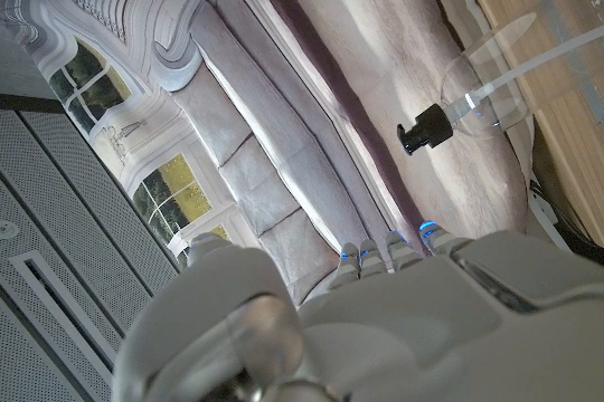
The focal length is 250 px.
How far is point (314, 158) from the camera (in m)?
0.529
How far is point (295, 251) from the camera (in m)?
0.624
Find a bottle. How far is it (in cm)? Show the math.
Position in the image: (480, 101)
Endpoints: (511, 20), (557, 96)
Size in the image = sqrt((557 - 511)**2 + (96 - 20)**2) = 89 px
Actual size ~ 6.4 cm
Depth = focal length * actual size / size in the image = 250 * 6.4 / 89 = 18.0 cm
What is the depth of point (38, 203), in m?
1.109
